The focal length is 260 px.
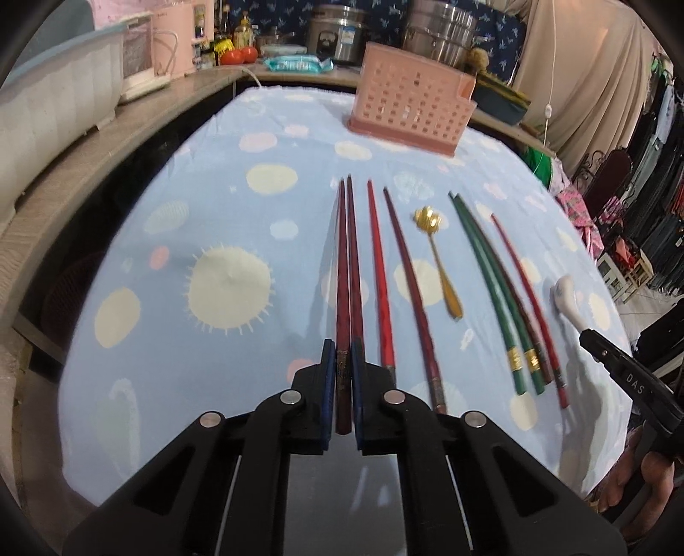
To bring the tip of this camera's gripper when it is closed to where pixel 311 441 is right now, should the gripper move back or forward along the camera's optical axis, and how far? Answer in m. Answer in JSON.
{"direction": "back", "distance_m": 0.072}

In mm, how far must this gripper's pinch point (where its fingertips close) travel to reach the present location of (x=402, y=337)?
58

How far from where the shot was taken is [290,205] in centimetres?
22.9

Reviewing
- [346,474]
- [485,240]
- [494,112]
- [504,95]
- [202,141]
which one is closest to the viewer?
[346,474]

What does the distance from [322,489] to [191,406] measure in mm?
87

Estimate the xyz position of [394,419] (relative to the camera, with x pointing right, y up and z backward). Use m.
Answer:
(0.015, -0.040, -0.066)

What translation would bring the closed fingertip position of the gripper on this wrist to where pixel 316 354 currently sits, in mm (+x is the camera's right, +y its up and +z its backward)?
(-16, -12, -24)

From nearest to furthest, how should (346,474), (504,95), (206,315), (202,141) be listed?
(346,474)
(206,315)
(202,141)
(504,95)

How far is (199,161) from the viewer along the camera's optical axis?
0.253 m

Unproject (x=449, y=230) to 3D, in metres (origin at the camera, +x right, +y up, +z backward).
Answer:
(0.109, 0.048, -0.250)

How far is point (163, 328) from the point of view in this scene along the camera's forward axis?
143 millimetres

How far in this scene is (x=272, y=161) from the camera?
0.877 ft

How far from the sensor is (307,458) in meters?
0.117

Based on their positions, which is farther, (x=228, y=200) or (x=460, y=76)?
(x=460, y=76)

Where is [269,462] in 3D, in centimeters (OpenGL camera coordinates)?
(-1.6, -4.1, -4.6)

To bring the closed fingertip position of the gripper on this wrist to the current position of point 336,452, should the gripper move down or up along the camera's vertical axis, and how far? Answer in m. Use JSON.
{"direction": "down", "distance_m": 0.061}

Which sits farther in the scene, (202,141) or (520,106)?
(520,106)

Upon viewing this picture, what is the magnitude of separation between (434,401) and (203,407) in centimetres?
14.0

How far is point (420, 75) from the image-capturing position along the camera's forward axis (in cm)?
27.6

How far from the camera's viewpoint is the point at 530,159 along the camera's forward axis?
0.803m

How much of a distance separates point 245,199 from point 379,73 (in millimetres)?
261

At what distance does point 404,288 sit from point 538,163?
106.2 centimetres

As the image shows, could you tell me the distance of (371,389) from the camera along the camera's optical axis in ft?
0.259

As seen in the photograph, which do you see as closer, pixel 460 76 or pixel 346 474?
pixel 346 474

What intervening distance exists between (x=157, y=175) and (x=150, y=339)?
211 millimetres

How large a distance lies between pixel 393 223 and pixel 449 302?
0.298ft

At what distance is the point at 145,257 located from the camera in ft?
0.556
